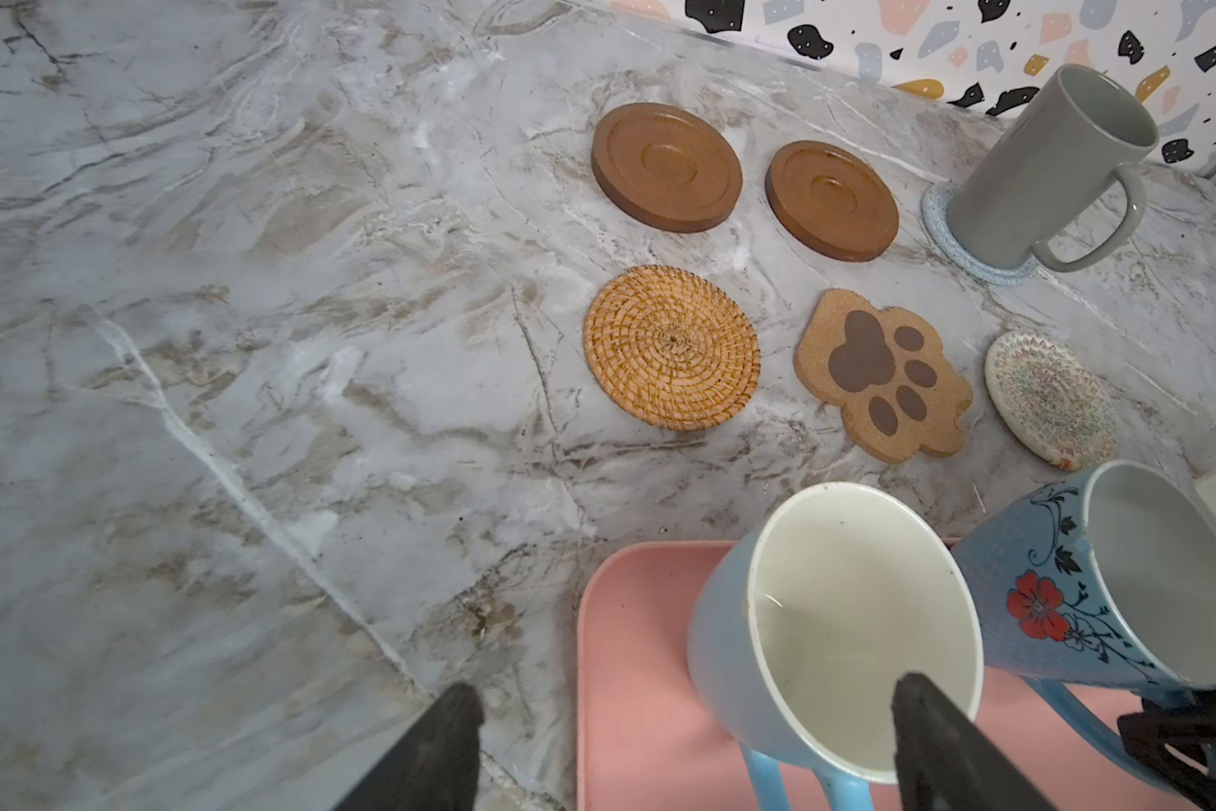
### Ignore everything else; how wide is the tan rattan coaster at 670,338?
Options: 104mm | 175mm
104mm

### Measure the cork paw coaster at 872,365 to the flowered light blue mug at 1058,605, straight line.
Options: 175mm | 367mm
175mm

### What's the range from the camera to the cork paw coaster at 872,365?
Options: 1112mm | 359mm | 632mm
359mm

